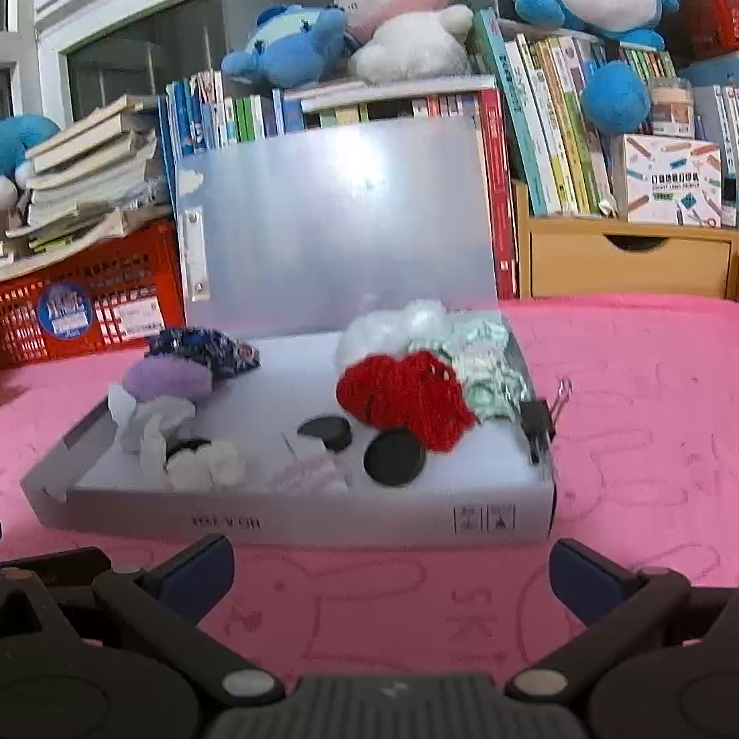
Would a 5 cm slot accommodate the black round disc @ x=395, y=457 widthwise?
Yes.

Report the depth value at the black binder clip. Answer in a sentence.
The black binder clip sits about 24.7 cm away.

